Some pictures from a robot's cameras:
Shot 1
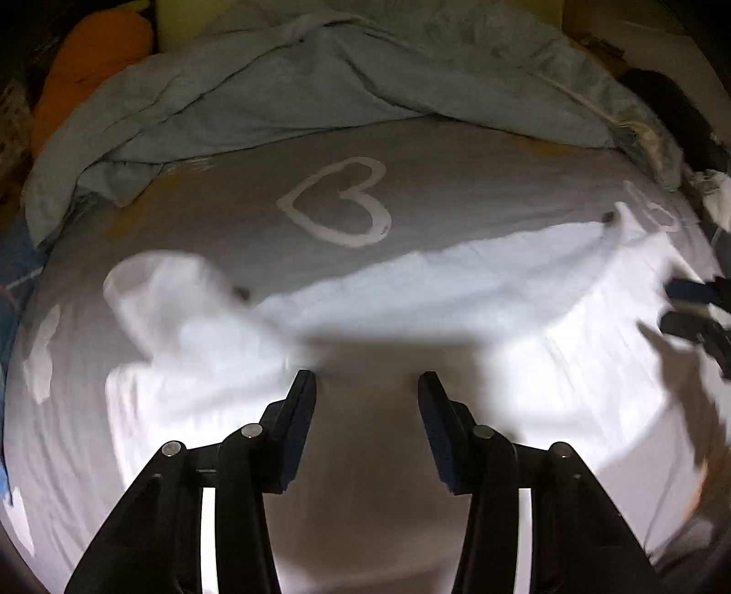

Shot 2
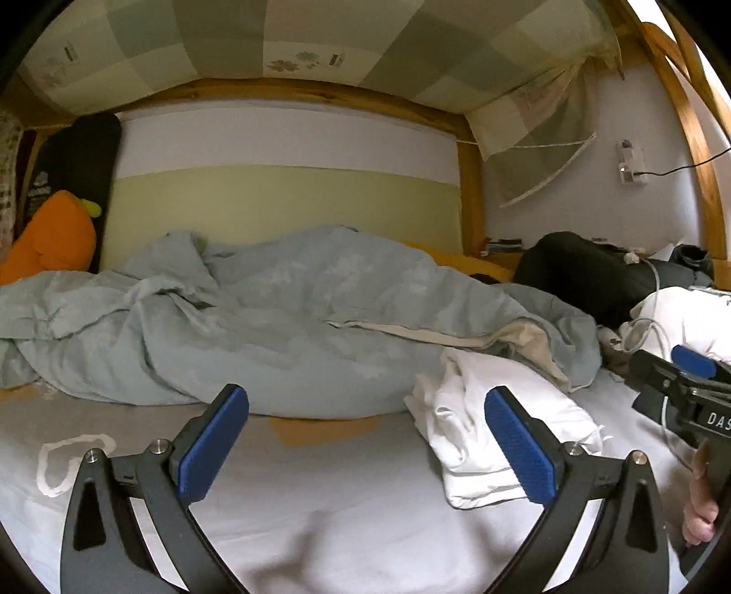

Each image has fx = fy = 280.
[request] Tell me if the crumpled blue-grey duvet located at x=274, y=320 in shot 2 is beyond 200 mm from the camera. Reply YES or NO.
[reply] YES
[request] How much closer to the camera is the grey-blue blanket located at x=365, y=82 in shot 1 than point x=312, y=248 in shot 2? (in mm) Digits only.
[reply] 400
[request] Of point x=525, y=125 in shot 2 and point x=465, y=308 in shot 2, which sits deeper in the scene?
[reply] point x=525, y=125 in shot 2
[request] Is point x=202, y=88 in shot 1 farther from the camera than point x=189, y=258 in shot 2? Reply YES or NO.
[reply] NO
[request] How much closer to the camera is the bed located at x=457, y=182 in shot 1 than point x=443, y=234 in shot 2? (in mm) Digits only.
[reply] 874
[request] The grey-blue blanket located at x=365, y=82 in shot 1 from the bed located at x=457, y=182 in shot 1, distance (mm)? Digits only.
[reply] 204
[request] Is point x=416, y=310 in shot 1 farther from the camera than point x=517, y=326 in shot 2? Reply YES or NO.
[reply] NO
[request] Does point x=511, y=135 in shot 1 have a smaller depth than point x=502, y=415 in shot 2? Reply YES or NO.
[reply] NO
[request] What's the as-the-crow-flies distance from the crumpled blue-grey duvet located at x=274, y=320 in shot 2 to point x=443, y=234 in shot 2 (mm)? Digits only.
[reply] 914
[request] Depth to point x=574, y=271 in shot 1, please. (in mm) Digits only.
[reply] 189
